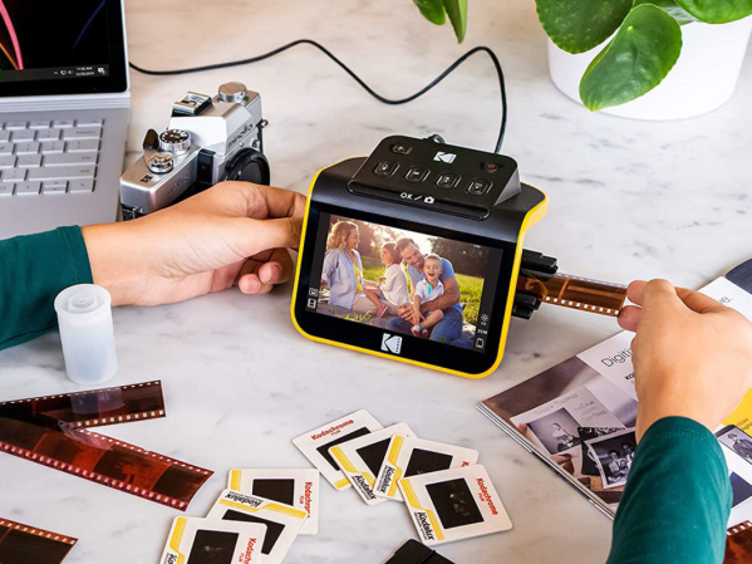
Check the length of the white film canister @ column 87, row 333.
In the real world, the longest dimension of the white film canister @ column 87, row 333 is about 5.1 centimeters.

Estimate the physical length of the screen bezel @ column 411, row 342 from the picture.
The maximum extent of the screen bezel @ column 411, row 342 is roughly 11.1 centimeters.

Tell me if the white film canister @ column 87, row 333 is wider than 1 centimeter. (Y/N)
Y

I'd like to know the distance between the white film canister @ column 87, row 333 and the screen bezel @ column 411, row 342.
The white film canister @ column 87, row 333 and the screen bezel @ column 411, row 342 sit about 16.6 centimeters from each other.

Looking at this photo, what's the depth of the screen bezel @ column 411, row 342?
In camera coordinates, the screen bezel @ column 411, row 342 has a depth of 71.8 centimeters.

